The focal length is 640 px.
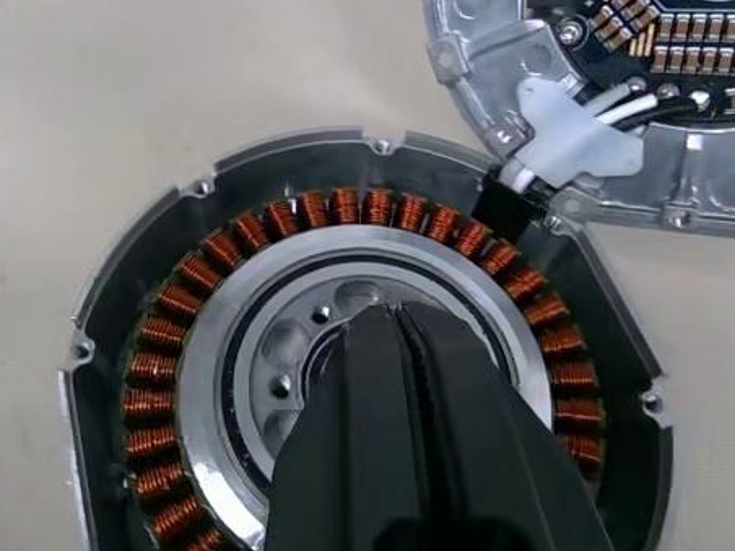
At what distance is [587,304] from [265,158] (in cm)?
6.1

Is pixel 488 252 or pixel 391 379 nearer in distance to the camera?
pixel 391 379

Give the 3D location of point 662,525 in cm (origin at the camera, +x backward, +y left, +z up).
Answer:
(-9.4, -4.1, -3.5)

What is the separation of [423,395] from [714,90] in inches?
2.88

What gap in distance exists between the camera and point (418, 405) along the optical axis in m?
0.074

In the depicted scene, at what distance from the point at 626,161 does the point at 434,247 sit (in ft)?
0.114

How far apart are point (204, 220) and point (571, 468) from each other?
7.3cm

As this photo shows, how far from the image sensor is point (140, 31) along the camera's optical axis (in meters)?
0.154

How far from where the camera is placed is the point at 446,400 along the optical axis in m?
0.070

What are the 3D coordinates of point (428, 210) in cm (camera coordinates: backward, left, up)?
(-12.2, -1.1, 1.2)

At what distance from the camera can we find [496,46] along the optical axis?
10.9 cm

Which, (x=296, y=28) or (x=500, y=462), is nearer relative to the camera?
(x=500, y=462)

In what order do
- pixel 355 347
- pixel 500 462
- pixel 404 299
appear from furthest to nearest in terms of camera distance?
1. pixel 404 299
2. pixel 355 347
3. pixel 500 462

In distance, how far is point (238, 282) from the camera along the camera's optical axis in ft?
0.350

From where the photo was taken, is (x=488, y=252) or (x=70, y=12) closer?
(x=488, y=252)

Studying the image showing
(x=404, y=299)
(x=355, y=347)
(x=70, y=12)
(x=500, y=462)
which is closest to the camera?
(x=500, y=462)

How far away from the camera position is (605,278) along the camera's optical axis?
112 mm

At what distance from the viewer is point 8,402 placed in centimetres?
11.6

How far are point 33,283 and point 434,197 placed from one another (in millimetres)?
82

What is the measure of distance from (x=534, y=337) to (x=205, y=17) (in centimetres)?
11.3

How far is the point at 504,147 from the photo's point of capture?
11.4 cm

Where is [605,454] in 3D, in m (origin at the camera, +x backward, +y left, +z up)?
(-0.105, -0.037, -0.028)

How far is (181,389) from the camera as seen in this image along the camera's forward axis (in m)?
0.099
